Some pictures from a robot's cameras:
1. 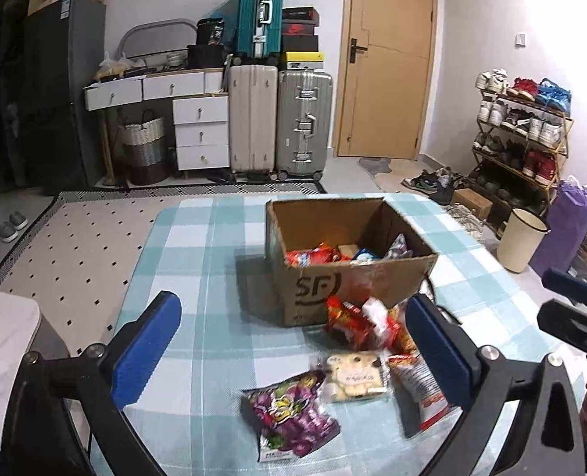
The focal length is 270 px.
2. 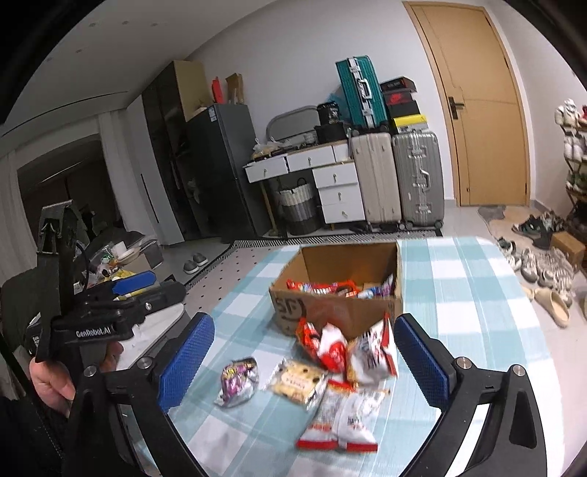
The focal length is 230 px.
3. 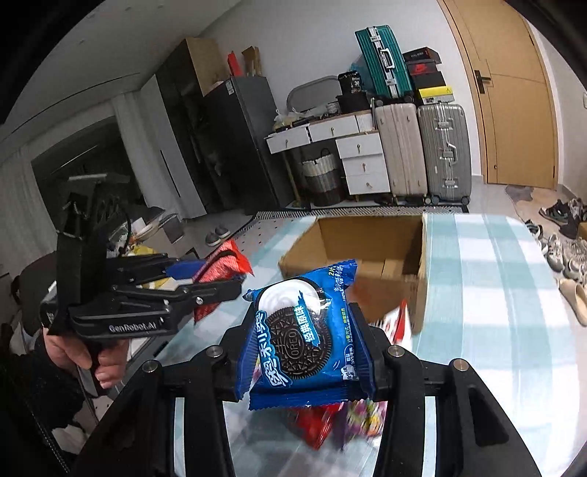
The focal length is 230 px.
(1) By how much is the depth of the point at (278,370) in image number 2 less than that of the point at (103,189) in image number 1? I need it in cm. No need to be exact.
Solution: 128 cm.
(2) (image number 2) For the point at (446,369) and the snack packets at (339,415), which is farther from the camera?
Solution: The snack packets at (339,415).
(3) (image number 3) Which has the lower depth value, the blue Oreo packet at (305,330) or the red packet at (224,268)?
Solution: The blue Oreo packet.
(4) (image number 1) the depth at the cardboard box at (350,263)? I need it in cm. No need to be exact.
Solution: Roughly 31 cm.
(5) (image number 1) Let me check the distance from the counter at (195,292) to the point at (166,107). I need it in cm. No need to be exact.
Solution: Roughly 183 cm.
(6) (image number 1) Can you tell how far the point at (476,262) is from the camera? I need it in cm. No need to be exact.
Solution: Roughly 49 cm.
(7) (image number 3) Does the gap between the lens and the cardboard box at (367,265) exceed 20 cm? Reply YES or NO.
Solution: YES.
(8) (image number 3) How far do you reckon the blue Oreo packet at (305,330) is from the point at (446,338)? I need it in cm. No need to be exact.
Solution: Roughly 25 cm.
